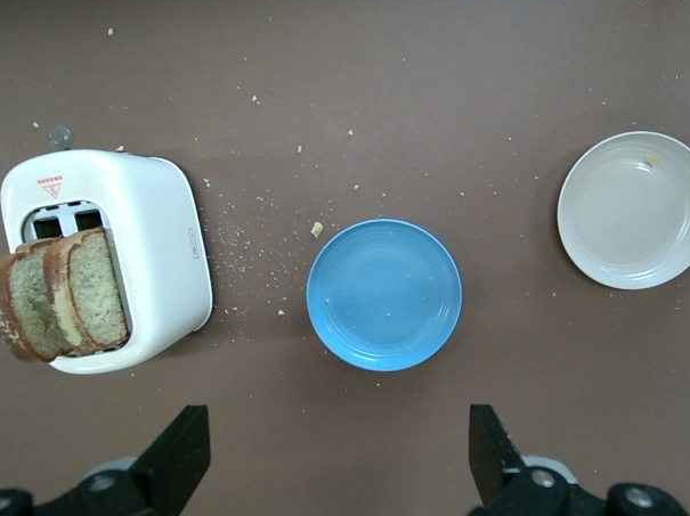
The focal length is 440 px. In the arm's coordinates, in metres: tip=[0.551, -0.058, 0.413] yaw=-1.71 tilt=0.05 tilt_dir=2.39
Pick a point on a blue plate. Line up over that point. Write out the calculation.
Blue plate: pixel (383, 287)
Going straight down, the gripper lands at: (370, 254)
Offset right in the image ≈ 0.016 m
Offset up in the image ≈ -0.045 m
Image right, in the arm's axes = (cos(yaw), sin(yaw)) = (cos(-1.71), sin(-1.71)) = (-0.139, -0.990)
Image up, in the arm's axes = (-sin(yaw), cos(yaw)) = (0.990, -0.139)
Move = offset right × image right + offset up × image up = 0.016 × (-0.139, -0.990) + (-0.045) × (0.990, -0.139) = (-0.047, -0.010) m
Target = tip + move = (0.551, -0.058) + (-0.047, -0.010) = (0.504, -0.068) m
Length of the move = √((-0.047)² + (-0.010)²) = 0.048 m
Lined up to begin with (within 0.02 m)? 0.048 ≥ 0.02, so no
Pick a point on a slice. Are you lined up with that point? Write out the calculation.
Slice: pixel (82, 285)
Going straight down, the gripper lands at: (370, 254)
Offset right in the image ≈ -0.252 m
Offset up in the image ≈ 0.003 m
Image right, in the arm's axes = (cos(yaw), sin(yaw)) = (cos(-1.71), sin(-1.71)) = (-0.139, -0.990)
Image up, in the arm's axes = (-sin(yaw), cos(yaw)) = (0.990, -0.139)
Move = offset right × image right + offset up × image up = -0.252 × (-0.139, -0.990) + 0.003 × (0.990, -0.139) = (0.038, 0.249) m
Target = tip + move = (0.551, -0.058) + (0.038, 0.249) = (0.589, 0.191) m
Length of the move = √(0.038² + 0.249²) = 0.252 m
Lined up (within 0.02 m)? 0.252 ≥ 0.02, so no
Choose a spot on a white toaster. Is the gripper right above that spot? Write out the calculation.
White toaster: pixel (57, 194)
Going straight down, the gripper lands at: (370, 254)
Offset right in the image ≈ -0.294 m
Offset up in the image ≈ 0.084 m
Image right, in the arm's axes = (cos(yaw), sin(yaw)) = (cos(-1.71), sin(-1.71)) = (-0.139, -0.990)
Image up, in the arm's axes = (-sin(yaw), cos(yaw)) = (0.990, -0.139)
Move = offset right × image right + offset up × image up = -0.294 × (-0.139, -0.990) + 0.084 × (0.990, -0.139) = (0.124, 0.279) m
Target = tip + move = (0.551, -0.058) + (0.124, 0.279) = (0.675, 0.221) m
Length of the move = √(0.124² + 0.279²) = 0.305 m
Lined up (within 0.02 m)? 0.305 ≥ 0.02, so no
